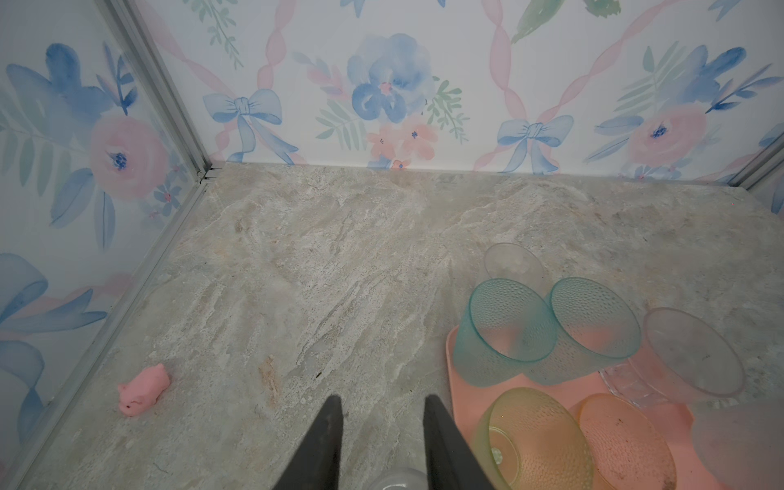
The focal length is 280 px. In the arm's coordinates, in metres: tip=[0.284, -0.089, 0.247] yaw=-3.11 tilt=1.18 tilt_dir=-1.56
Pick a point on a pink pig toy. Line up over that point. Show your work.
Pink pig toy: pixel (142, 390)
Where the gripper would land: (372, 475)
Error right in the image ≈ -0.246 m
Error up in the image ≈ 0.068 m
Image right, in the arm's axes = (cos(yaw), sin(yaw)) = (cos(-3.11), sin(-3.11)) = (-1.000, -0.032)
Image up, in the arm's axes = (-sin(yaw), cos(yaw)) = (0.032, -1.000)
Move = error right × image right + error up × image up = -0.246 × (-1.000, -0.032) + 0.068 × (0.032, -1.000) = (0.248, -0.060) m
New position = tip + move = (0.284, -0.089) + (0.248, -0.060) = (0.532, -0.149) m
Distance to move = √(0.248² + (-0.060)²) = 0.255 m
Lined up before moving (within 0.02 m)? 0.255 ≥ 0.02, so no
